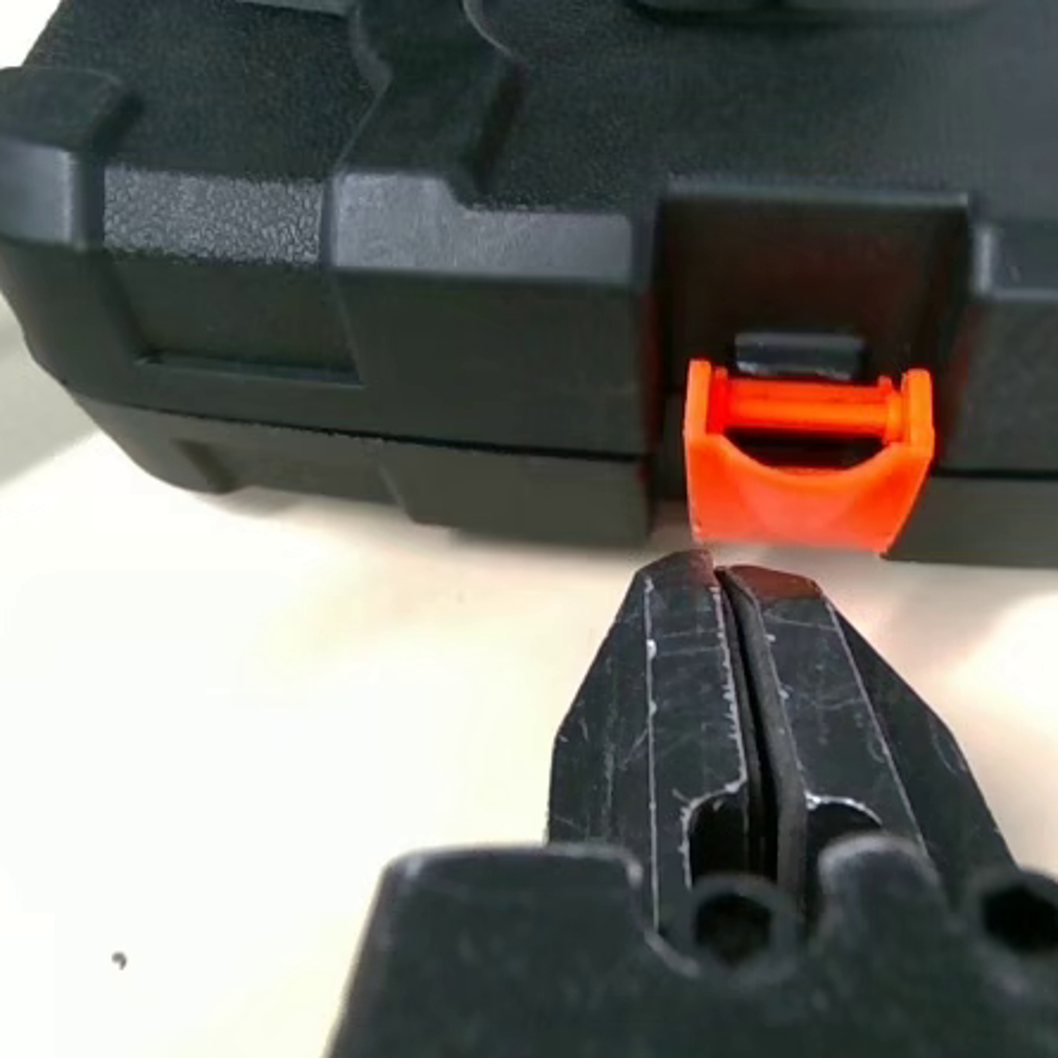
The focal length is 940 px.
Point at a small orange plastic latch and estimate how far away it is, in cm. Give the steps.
Location: (745, 498)
Opposite edges: (686, 451), (931, 462)
Size in pixels = √((931 − 686)² + (462 − 451)²) = 245 px
Actual size ≈ 2.7 cm
Depth = focal length × actual size / size in pixels = 940 × 2.7 / 245 = 10.4 cm
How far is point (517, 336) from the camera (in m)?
0.105
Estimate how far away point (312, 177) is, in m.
0.106
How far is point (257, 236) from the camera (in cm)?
10.6
